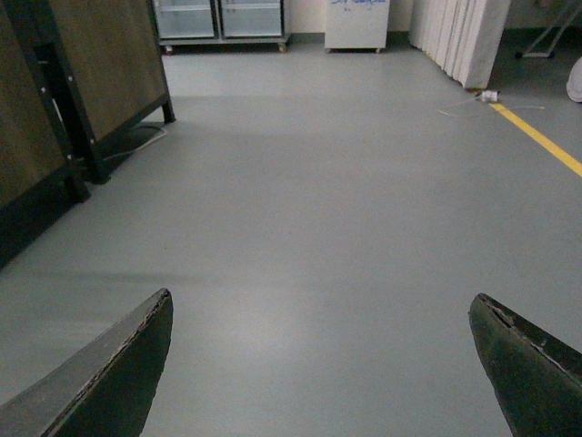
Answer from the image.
The surface at (80, 154) and the surface at (60, 148) are 12.4 centimetres apart.
For the surface at (66, 80) versus the surface at (503, 389), closer to the camera is the surface at (503, 389).
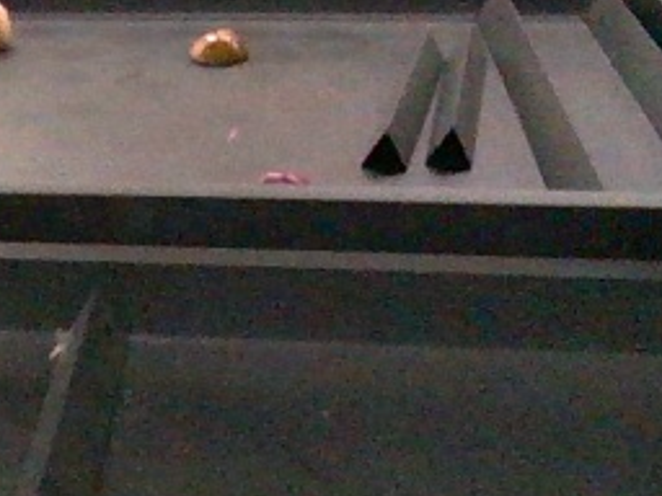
The surface at (96, 453) and the surface at (270, 437) are 12.5 centimetres apart.
For the surface at (236, 471) versus the surface at (368, 360), closer to the camera is the surface at (236, 471).
